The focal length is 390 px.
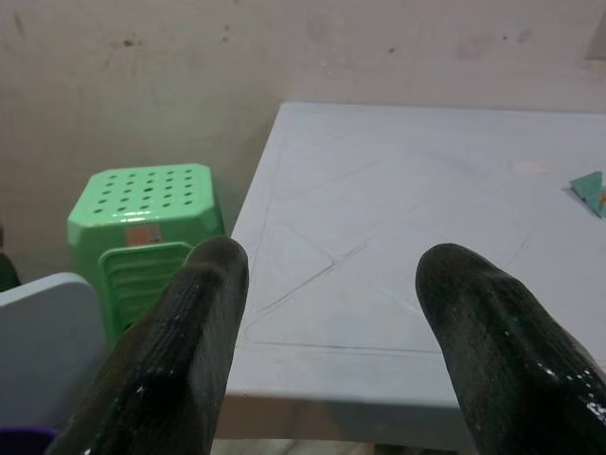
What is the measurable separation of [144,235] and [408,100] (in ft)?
2.166

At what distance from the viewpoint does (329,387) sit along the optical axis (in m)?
0.218

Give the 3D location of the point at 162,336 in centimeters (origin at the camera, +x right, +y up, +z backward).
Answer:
(-2.3, -1.7, -6.0)

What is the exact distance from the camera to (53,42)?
0.851 m

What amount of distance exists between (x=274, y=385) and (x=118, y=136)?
35.78 inches

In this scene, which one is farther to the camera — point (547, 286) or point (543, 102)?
point (543, 102)

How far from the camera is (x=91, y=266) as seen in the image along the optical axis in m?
0.713

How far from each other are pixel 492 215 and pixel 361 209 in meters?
0.144

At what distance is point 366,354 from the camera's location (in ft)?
0.792

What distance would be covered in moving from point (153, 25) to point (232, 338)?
0.938 meters

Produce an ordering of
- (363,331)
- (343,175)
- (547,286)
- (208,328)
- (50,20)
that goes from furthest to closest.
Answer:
(50,20)
(343,175)
(547,286)
(363,331)
(208,328)

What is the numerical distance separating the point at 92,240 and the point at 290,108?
0.484 meters

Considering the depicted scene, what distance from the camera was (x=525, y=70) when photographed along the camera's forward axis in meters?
0.888

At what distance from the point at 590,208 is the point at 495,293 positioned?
47.6cm

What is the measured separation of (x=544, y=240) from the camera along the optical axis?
14.80 inches

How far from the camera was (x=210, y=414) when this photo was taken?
0.070m

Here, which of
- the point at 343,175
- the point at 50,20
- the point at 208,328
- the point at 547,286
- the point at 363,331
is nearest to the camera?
the point at 208,328

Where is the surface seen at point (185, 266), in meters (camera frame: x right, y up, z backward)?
(-0.025, -0.008, -0.080)

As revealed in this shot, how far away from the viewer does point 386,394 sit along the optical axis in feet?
0.710

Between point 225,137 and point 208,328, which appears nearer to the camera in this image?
point 208,328

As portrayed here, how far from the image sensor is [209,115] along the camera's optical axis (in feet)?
3.024

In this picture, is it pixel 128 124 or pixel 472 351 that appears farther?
pixel 128 124

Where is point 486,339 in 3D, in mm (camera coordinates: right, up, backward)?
(33, -21, -70)
